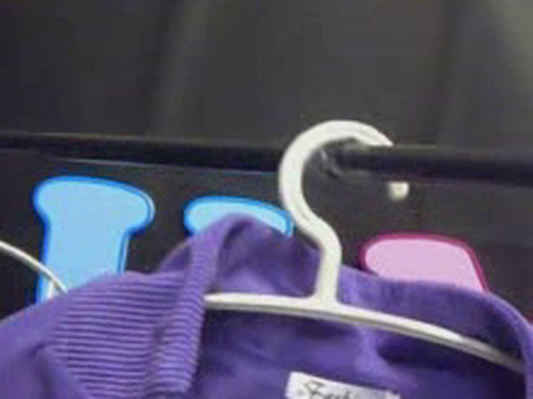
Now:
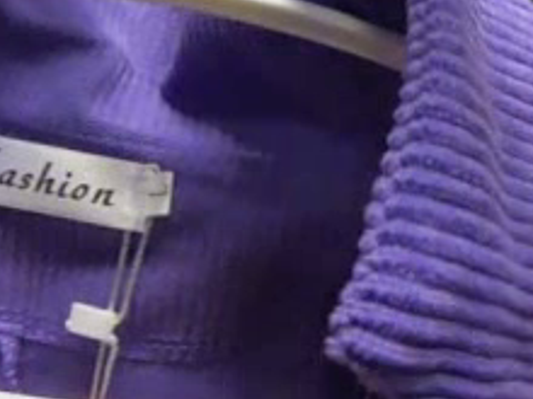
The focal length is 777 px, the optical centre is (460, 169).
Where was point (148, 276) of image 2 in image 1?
out of view
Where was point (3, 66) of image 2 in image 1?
[311, 341]
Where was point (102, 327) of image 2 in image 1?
out of view
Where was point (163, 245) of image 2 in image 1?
out of view
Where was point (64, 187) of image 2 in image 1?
out of view
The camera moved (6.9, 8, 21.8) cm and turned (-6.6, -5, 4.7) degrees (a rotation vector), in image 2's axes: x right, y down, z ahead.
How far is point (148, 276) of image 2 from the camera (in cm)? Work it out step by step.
In image 1: out of view, so can't triangulate
Depth by eye ≈ 14.8 cm
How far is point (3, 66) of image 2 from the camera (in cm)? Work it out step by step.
In image 1: (311, 341)
Lens distortion: too large to triangulate
Depth by eye ≈ 14.3 cm
